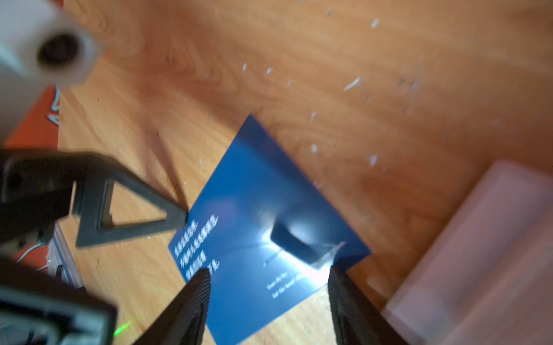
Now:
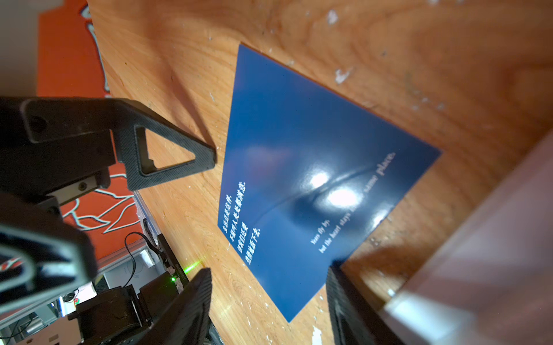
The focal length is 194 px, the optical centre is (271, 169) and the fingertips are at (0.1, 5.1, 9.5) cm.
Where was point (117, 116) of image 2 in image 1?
[89, 169]
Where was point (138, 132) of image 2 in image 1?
[107, 188]
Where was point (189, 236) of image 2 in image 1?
[131, 292]
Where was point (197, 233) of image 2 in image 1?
[145, 290]
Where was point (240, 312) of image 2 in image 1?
out of view
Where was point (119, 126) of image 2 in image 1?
[87, 178]
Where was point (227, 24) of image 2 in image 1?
[230, 118]
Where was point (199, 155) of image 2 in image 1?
[171, 215]
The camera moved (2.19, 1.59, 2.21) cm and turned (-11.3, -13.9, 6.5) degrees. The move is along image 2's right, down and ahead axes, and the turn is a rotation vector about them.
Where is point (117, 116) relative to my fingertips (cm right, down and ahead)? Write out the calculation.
Match in image 1: (89, 169)
Lens distortion: small
Corrected for the turn = (89, 169) rotated by (11.3, 13.9, -6.5) degrees = (160, 149)
Shift in x = 160 − 117 = 43 px
Pixels from centre = 160 − 271 = -111 px
Depth = (focal length × move right − pixels from centre × move ahead) / shift = (194 × 2.19 − (-111) × 2.21) / 43 = (424.86 − (-245.31)) / 43 = 670.17 / 43 = 15.6 cm
Right of the camera ≈ -12.4 cm
Down from the camera ≈ -4.0 cm
Offset = (right, down, depth) − fingertips = (-12.4, -4.0, 15.6) − (0.1, 5.1, 9.5) = (-12.5, -9.1, 6.1) cm
Would the fingertips close on that exact spot? no
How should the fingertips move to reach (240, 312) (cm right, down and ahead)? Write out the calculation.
Match in image 1: out of view, so can't triangulate
Depth by eye ≈ 20.8 cm
Right of the camera ≈ -3.3 cm
Down from the camera ≈ 14.3 cm
Offset = (right, down, depth) − fingertips = (-3.3, 14.3, 20.8) − (0.1, 5.1, 9.5) = (-3.4, 9.2, 11.3) cm
Would the fingertips close on that exact spot? no
